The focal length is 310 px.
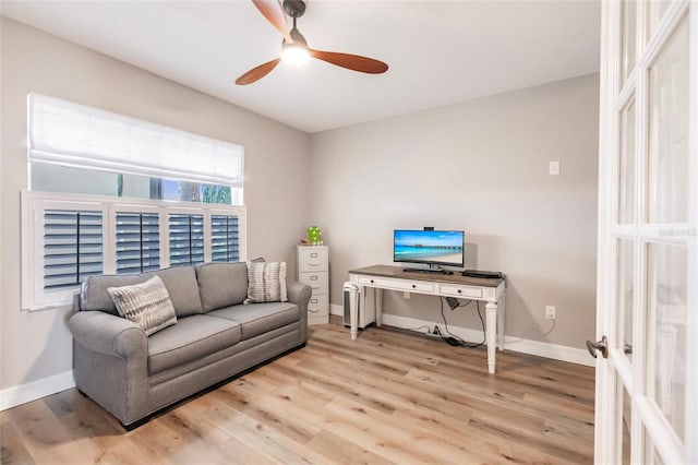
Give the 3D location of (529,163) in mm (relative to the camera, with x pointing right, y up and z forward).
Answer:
(1769, 679, 3000)

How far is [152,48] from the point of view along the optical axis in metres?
2.38

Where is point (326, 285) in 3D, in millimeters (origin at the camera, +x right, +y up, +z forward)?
(-295, -699, 4043)

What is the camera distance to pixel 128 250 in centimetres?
263

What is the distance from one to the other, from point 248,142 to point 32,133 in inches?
72.8

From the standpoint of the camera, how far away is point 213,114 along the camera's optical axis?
10.8 feet

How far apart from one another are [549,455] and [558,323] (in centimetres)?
153

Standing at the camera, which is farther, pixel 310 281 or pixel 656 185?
pixel 310 281

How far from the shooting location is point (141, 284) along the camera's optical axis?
7.65 ft

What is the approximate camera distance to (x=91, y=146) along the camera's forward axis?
8.02ft

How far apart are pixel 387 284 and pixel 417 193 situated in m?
1.18

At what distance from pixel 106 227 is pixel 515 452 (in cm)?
326

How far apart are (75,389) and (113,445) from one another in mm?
936

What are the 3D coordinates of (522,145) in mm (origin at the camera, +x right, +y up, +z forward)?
(1724, 859, 3033)

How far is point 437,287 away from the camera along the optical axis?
2.87 m

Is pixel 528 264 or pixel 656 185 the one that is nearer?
pixel 656 185

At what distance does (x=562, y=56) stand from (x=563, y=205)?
1258 mm

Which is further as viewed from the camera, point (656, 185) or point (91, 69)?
point (91, 69)

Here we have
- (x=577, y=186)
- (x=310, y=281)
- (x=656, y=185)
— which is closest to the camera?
(x=656, y=185)

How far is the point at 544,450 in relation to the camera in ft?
5.60

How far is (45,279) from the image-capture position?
2213 mm

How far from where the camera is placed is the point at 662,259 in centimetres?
57

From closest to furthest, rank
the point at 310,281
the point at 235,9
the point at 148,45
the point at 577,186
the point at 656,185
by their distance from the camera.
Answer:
1. the point at 656,185
2. the point at 235,9
3. the point at 148,45
4. the point at 577,186
5. the point at 310,281
